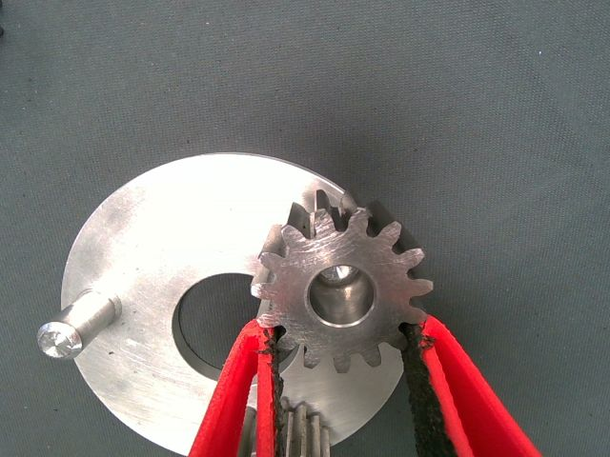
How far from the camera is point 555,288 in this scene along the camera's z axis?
146 mm

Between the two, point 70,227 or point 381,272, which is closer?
point 381,272

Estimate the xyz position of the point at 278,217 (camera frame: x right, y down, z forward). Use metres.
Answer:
(-0.010, -0.006, 0.130)

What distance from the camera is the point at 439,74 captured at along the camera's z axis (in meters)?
0.124

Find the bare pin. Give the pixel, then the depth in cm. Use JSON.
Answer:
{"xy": [76, 323], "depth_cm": 11.9}

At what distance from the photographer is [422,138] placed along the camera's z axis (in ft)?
0.425

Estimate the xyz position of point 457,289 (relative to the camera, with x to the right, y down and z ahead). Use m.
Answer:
(0.059, 0.022, 0.147)

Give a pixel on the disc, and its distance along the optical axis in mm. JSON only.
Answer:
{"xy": [143, 248], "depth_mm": 133}

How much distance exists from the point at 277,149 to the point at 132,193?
53 millimetres

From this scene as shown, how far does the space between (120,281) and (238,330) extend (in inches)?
1.94

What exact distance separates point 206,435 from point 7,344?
0.142m

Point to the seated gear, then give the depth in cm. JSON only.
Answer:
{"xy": [300, 435], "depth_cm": 13.8}

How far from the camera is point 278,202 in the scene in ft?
0.420

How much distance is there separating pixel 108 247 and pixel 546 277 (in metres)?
0.169

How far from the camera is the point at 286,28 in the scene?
0.393 ft

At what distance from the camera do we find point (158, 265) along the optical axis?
0.135m

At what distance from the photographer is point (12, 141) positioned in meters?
0.130

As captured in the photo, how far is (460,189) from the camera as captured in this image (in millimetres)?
135

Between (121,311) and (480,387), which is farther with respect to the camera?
(121,311)

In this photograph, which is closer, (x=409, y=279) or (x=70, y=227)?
(x=409, y=279)
